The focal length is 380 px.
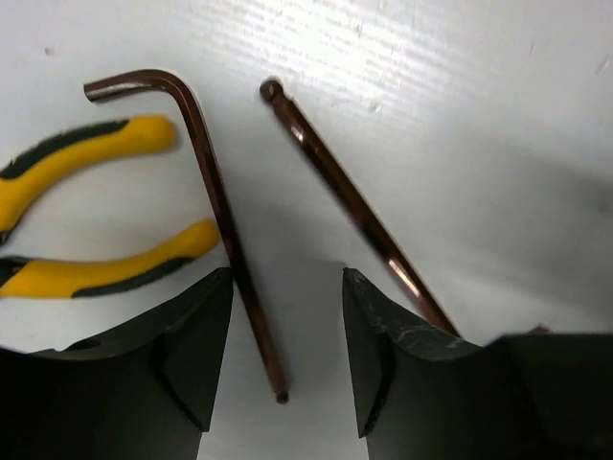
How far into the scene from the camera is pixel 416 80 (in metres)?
0.132

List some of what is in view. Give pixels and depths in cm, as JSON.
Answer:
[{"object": "dark-red L-shaped hex key", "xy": [218, 211], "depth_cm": 13.9}]

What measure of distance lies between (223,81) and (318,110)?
34mm

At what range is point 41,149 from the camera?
124 mm

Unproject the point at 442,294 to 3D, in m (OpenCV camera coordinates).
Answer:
(0.061, 0.026, 0.160)

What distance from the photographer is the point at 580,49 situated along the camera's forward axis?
132 millimetres

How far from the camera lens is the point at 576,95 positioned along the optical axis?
137 mm

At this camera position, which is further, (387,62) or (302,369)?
(302,369)

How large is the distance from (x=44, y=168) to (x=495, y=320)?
0.187m

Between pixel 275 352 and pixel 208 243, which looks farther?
pixel 275 352

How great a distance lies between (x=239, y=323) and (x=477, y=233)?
104mm

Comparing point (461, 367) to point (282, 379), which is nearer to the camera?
point (461, 367)

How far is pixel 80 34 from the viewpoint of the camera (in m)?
0.121

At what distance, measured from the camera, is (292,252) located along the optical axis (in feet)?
0.489

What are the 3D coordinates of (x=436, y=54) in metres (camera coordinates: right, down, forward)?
(0.048, -0.062, 0.130)

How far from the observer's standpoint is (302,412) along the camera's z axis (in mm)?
175

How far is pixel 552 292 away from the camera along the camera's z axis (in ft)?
0.535
